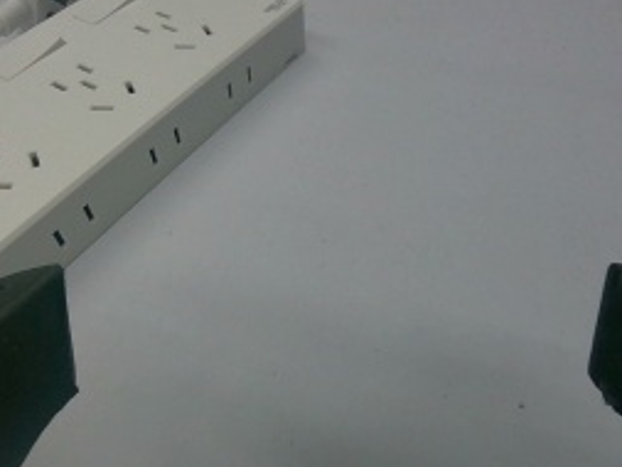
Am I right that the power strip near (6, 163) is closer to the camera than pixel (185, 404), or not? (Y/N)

N

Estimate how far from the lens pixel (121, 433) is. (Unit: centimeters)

13.8

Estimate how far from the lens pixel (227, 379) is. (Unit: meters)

0.148

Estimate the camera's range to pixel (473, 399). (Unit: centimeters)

14.5

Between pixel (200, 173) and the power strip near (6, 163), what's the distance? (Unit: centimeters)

6.5

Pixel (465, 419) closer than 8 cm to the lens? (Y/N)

N

